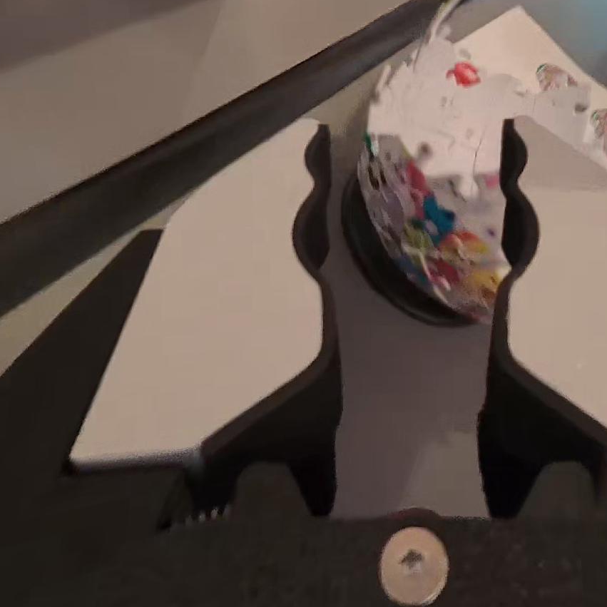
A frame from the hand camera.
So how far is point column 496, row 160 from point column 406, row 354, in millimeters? That's roughly 94 mm.
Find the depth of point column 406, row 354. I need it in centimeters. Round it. Roughly 24 cm from the viewpoint.
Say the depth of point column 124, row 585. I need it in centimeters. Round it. Its depth is about 6 cm.
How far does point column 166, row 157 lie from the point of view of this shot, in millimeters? The depth is 228 mm.
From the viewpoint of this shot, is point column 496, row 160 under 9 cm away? no
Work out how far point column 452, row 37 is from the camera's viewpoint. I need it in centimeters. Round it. Roughly 33 cm from the viewpoint.
